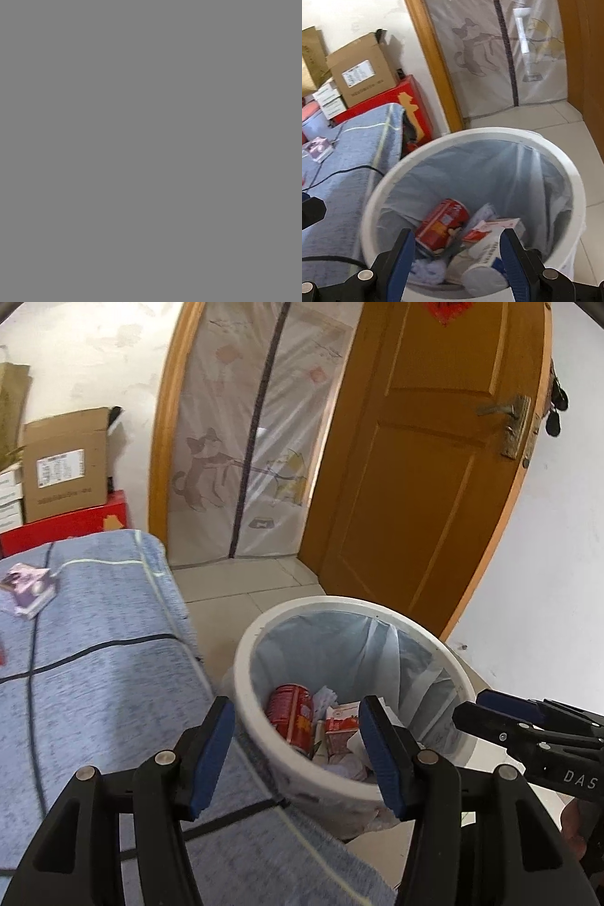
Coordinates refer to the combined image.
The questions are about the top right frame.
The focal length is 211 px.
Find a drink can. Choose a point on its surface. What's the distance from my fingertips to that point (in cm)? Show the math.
Where the fingertips would meet: at (457, 240), depth: about 12.9 cm
Drink can: at (443, 223), depth: about 28.5 cm
Forward = object depth - fingertip depth = 28.5 - 12.9 = 15.6 cm
Right of the fingertips: about -1.8 cm
Down from the fingertips: about 2.0 cm
Total distance = sqrt(forward^2 + right^2 + down^2) = sqrt(15.6^2 + (-1.8)^2 + 2.0^2) = 15.8 cm
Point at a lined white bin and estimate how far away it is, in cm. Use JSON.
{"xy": [577, 191], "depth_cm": 17.3}
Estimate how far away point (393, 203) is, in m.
0.271
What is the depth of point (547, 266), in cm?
13.5
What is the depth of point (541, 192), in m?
0.250
